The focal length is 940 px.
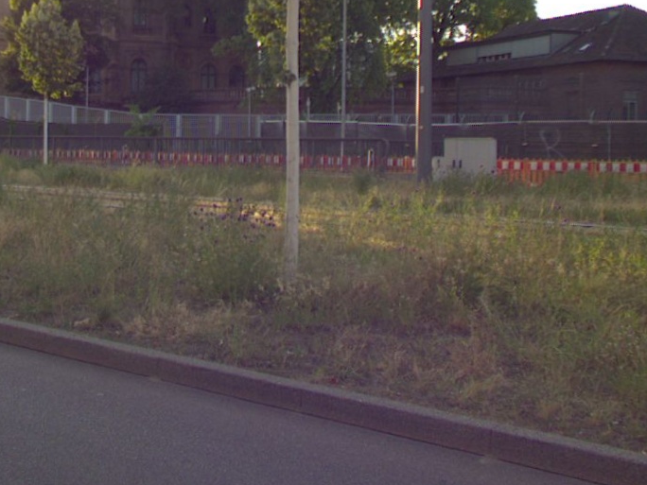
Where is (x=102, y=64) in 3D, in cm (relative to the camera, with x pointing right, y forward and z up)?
(-1626, 6779, 1268)

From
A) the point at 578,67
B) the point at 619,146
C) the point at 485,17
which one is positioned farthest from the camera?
the point at 485,17

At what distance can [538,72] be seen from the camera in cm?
6667

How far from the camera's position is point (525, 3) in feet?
263

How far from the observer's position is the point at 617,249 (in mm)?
9452

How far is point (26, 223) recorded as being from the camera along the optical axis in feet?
34.5

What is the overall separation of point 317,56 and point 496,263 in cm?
1671

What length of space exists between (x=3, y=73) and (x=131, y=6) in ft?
39.3

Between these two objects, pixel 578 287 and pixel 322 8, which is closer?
pixel 578 287

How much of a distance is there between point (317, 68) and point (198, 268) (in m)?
15.4

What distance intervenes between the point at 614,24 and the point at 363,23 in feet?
59.5

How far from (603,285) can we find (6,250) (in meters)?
5.81

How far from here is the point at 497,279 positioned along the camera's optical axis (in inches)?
315

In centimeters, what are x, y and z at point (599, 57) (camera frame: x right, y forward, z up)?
(1643, 6017, 1104)

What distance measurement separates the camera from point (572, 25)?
230 feet

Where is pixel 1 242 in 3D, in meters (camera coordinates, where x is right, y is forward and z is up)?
(-3.54, 10.11, -0.04)

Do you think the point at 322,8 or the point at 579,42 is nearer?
the point at 322,8

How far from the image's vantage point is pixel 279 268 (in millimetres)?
8355

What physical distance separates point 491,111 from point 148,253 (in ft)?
183

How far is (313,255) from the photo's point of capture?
24.3 ft

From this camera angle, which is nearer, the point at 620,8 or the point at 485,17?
the point at 620,8

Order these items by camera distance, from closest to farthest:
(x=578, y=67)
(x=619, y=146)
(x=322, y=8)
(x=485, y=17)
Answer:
(x=322, y=8), (x=619, y=146), (x=578, y=67), (x=485, y=17)

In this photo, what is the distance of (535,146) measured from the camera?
37279mm
